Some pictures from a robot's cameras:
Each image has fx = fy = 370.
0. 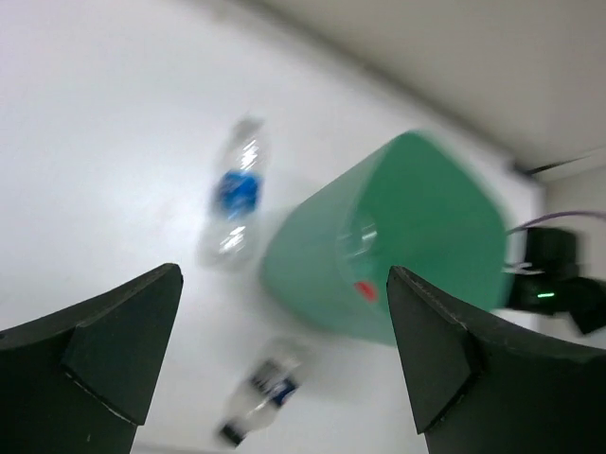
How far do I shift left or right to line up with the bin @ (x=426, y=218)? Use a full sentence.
The lateral move that lines the hand up with the bin @ (x=426, y=218) is 18.7 cm right.
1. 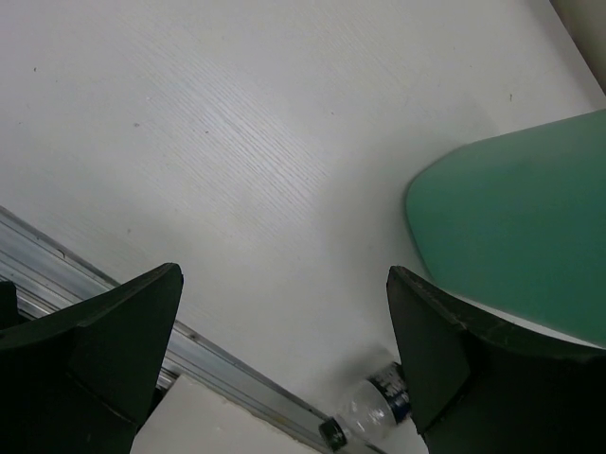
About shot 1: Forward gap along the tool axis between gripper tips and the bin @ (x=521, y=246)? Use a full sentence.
Along the tool axis, the bin @ (x=521, y=246) sits beyond the tool tip by 11.1 cm.
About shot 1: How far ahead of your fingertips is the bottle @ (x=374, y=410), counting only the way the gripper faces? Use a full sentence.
Ignoring sideways offset, the bottle @ (x=374, y=410) is ahead of the fingertips along the tool axis by 1.2 cm.
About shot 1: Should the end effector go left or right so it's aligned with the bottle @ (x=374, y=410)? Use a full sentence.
In the photo, the bottle @ (x=374, y=410) is found to the right of the gripper.
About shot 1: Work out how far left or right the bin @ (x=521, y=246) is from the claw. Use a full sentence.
Measured left/right from the fingertips, the bin @ (x=521, y=246) sits 20.0 cm right.
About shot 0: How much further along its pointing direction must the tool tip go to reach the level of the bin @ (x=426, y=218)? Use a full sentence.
Along the gripper's pointing direction, the bin @ (x=426, y=218) lies ahead of the fingertips by 26.3 cm.
